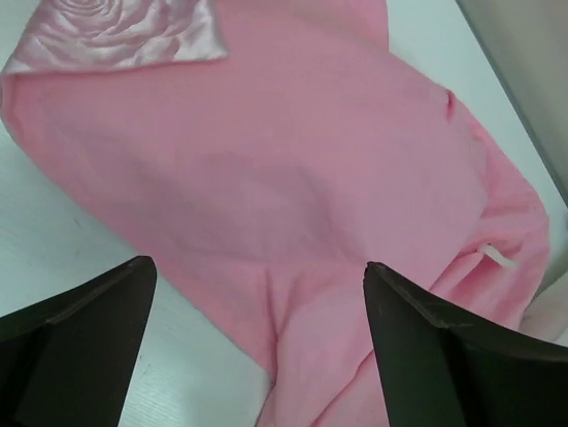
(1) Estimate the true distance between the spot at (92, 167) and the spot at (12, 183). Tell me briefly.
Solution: Best guess: 6.0cm.
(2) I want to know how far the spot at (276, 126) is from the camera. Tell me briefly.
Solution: 33.1cm from the camera.
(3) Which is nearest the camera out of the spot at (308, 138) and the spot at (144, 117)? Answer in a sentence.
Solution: The spot at (144, 117) is nearer the lens.
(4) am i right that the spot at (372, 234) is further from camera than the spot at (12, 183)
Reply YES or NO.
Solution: YES.
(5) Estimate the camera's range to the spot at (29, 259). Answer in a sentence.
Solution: I'd estimate 30.3cm.
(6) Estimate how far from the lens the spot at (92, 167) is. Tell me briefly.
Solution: 29.3cm or so.
